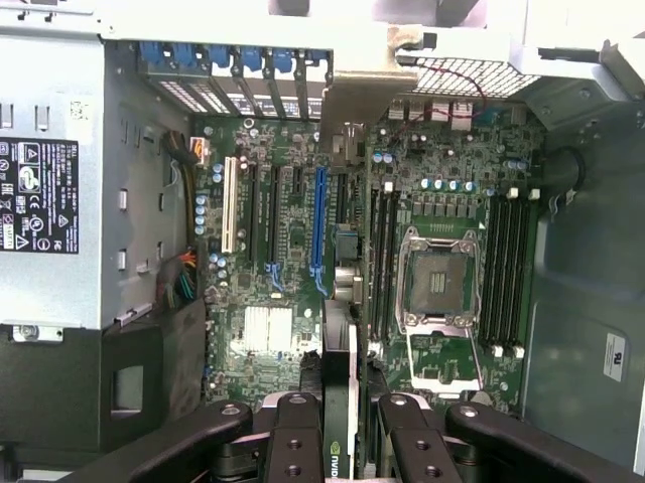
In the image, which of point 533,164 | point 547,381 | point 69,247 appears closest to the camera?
point 69,247

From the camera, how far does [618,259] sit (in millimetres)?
265

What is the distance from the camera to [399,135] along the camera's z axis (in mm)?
363

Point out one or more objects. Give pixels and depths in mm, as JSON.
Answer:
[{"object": "gpu", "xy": [340, 403], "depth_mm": 126}]

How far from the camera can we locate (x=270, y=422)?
102 millimetres

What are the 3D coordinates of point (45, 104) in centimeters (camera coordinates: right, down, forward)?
(-15.4, -7.9, 21.8)

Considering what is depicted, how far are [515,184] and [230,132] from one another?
0.269 meters

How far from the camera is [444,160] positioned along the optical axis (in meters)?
0.368

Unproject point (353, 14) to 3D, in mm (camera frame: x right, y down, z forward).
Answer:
(30, -219, 371)

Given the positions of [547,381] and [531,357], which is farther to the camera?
[531,357]

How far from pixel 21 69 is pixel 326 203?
234mm

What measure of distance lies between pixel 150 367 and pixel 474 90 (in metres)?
0.311

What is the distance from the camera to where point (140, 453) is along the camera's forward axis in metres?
0.080

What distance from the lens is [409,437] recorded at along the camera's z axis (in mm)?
85

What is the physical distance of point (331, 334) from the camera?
0.451 feet

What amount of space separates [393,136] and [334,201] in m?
0.081

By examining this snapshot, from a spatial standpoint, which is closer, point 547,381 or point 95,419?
point 95,419

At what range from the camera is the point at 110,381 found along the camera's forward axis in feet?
0.785
